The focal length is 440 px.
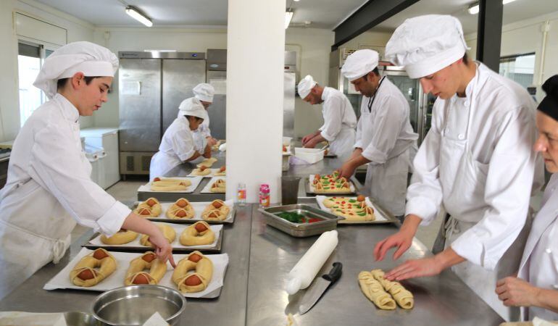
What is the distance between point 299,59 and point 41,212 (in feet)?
14.0

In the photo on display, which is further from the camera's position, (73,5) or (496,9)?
(73,5)

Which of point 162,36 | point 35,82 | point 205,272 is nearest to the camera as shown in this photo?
point 205,272

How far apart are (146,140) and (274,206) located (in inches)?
190

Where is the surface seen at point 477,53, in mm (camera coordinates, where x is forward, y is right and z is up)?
(3133, 1403, 774)

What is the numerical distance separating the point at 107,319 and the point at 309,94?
12.4 feet

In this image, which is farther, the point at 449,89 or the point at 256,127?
the point at 256,127

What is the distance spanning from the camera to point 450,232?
1944 millimetres

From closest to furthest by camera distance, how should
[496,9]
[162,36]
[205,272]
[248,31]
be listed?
[205,272]
[248,31]
[496,9]
[162,36]

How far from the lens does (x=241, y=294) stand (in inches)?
55.4

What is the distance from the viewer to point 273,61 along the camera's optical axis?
246cm

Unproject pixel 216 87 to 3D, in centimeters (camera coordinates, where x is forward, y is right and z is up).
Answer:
(387, -55, 66)

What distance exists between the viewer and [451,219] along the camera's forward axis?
1.95m

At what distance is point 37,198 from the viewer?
169 centimetres

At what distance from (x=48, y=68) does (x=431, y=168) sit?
1606 mm

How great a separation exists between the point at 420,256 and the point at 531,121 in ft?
2.10

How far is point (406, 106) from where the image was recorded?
320 centimetres

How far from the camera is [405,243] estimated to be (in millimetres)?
1655

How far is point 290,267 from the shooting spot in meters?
1.62

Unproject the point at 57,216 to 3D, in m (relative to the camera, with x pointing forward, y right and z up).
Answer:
(1.73, -0.86, -0.21)

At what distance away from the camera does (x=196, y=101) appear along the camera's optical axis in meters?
3.86

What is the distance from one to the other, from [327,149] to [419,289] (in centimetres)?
305
